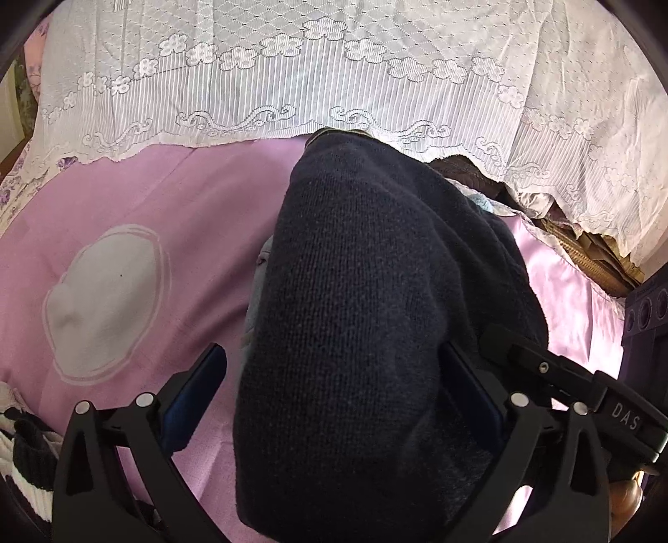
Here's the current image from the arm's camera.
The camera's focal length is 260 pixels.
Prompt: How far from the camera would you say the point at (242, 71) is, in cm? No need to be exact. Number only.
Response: 24

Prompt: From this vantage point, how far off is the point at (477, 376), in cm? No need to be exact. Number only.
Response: 7

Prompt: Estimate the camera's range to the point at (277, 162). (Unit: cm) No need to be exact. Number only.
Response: 26

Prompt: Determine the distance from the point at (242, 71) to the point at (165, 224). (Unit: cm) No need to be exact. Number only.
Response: 22

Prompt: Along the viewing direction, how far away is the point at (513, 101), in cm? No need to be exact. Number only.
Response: 25

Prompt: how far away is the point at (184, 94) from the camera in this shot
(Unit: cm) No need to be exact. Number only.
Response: 25

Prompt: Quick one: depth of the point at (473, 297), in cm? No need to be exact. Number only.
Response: 12

